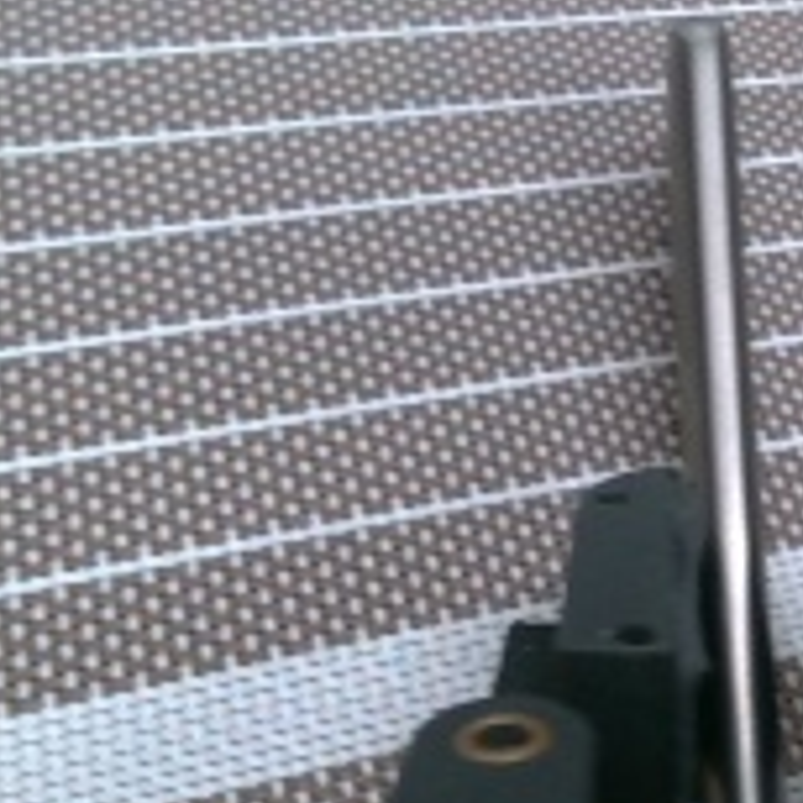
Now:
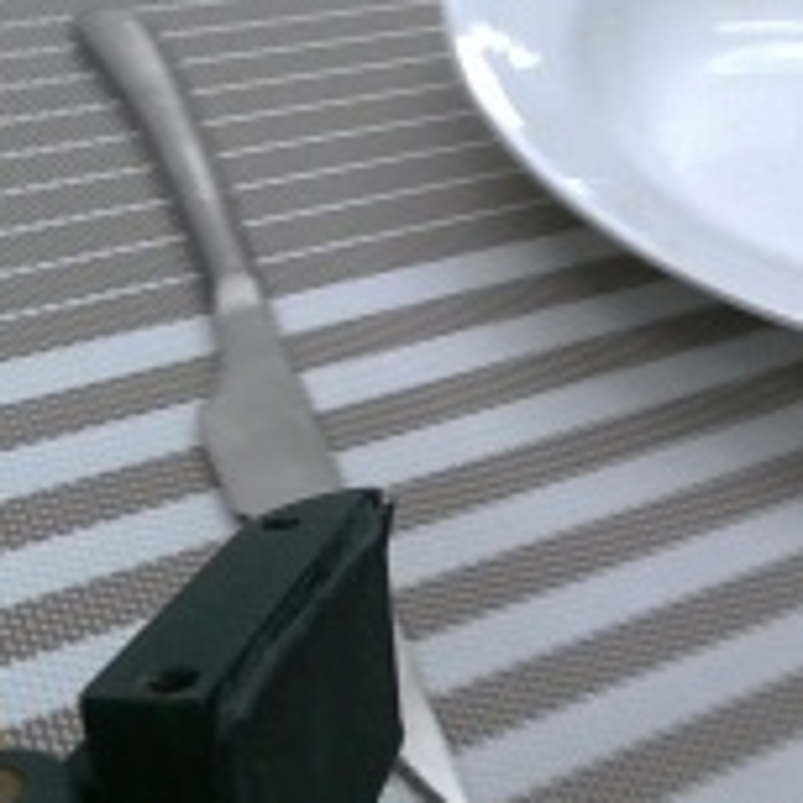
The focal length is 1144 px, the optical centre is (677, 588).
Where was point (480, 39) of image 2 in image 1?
out of view
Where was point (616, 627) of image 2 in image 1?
out of view
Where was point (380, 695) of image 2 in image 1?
on the gripper
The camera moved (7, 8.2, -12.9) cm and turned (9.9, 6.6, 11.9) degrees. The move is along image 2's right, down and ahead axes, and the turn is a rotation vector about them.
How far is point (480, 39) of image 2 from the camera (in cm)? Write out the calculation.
In image 1: out of view, so can't triangulate
Estimated depth ≈ 24.8 cm
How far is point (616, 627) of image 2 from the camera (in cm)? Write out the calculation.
In image 1: out of view, so can't triangulate
Estimated depth ≈ 20.8 cm
